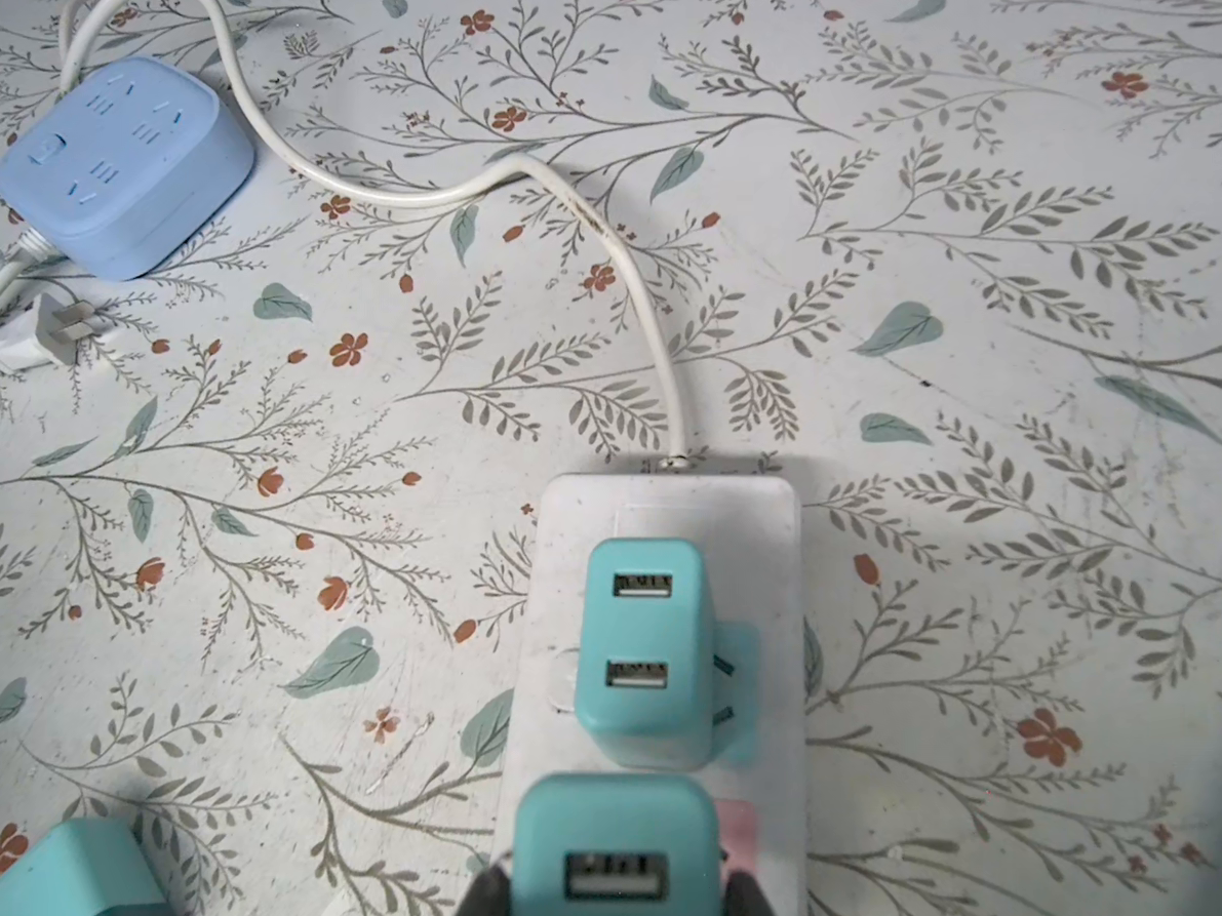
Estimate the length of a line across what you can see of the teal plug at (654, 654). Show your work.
Actual span ~ 2.7 cm
Endpoints: (579, 654), (712, 654)
Span in the image = 712 - 579 = 133 px
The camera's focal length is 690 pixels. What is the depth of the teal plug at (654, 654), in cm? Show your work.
Distance from the camera = focal length * actual span / span in the image = 690 * 2.7 / 133 = 14.0 cm
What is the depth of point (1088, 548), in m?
0.209
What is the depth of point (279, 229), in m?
0.324
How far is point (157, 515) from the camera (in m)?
0.271
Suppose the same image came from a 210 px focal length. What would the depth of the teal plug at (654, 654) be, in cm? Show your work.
Distance from the camera = focal length * actual span / span in the image = 210 * 2.7 / 133 = 4.3 cm
